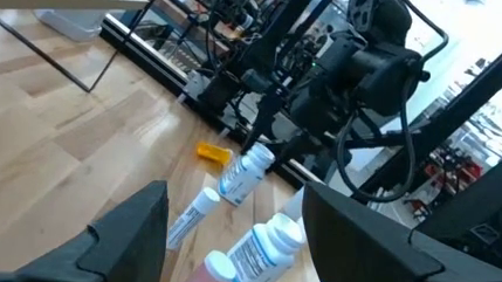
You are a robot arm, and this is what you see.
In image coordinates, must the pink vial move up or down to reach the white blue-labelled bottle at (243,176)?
up
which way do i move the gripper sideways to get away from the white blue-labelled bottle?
left
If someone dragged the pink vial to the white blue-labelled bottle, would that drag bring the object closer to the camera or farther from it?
farther
